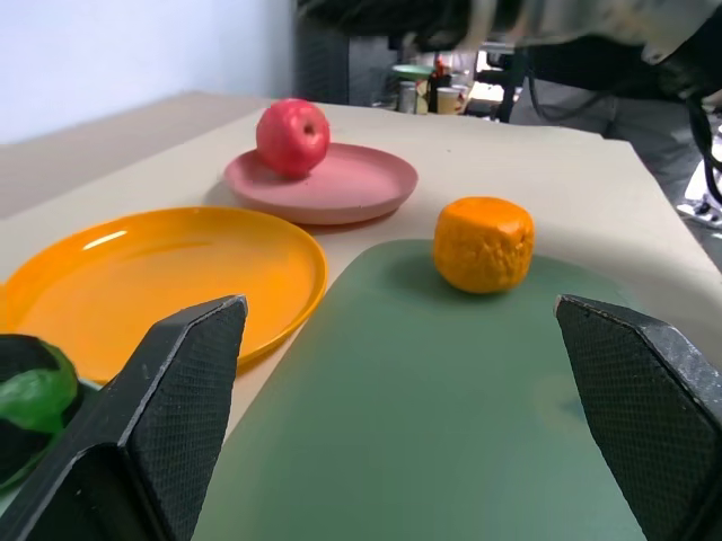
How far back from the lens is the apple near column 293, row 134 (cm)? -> From the viewpoint of this photo, the apple near column 293, row 134 is 43.1 cm away.
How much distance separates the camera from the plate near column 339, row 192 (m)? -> The range from the camera to the plate near column 339, row 192 is 0.451 m.
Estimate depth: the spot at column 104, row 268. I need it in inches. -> The estimated depth of the spot at column 104, row 268 from the camera is 12.3 in.
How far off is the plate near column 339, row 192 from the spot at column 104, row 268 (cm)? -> A string stretched from the spot at column 104, row 268 to the plate near column 339, row 192 would measure 22.5 cm.
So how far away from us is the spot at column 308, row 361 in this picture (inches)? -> In camera coordinates, the spot at column 308, row 361 has a depth of 9.8 in.
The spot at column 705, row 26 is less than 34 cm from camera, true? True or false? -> true
